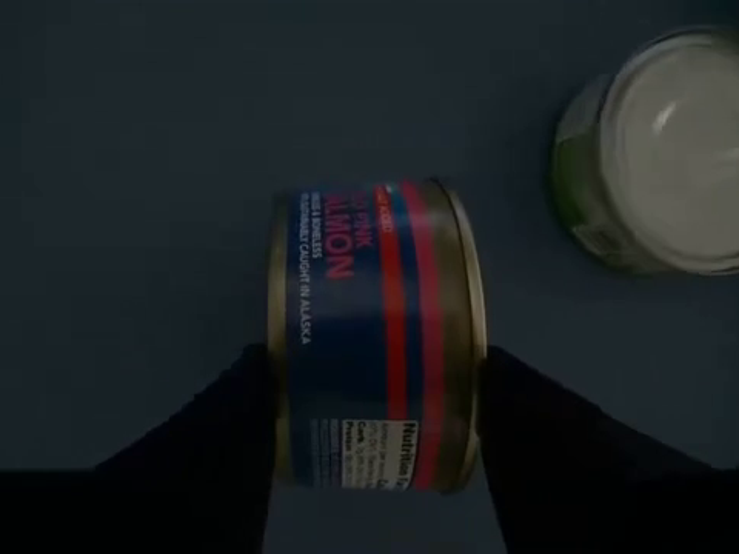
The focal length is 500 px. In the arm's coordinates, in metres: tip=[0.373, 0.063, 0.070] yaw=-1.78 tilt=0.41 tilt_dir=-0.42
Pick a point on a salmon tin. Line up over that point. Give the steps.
Salmon tin: at (371, 331)
Spot straight below the gripper: (369, 364)
Gap right in the picture ≈ -0.003 m
Gap up in the picture ≈ 0.008 m
Picture right, in the arm's axes = (cos(yaw), sin(yaw)) = (cos(-1.78), sin(-1.78)) = (-0.208, -0.978)
Picture up, in the arm's axes = (-sin(yaw), cos(yaw)) = (0.978, -0.208)
Move = gap right · picture right + gap up · picture up = -0.003 · (-0.208, -0.978) + 0.008 · (0.978, -0.208) = (0.008, 0.001) m
Goal = tip + move = (0.373, 0.063) + (0.008, 0.001) = (0.381, 0.064) m
Length of the move = √(0.008² + 0.001²) = 0.008 m
Lined up before the move (within 0.02 m)? 0.008 < 0.02, so yes
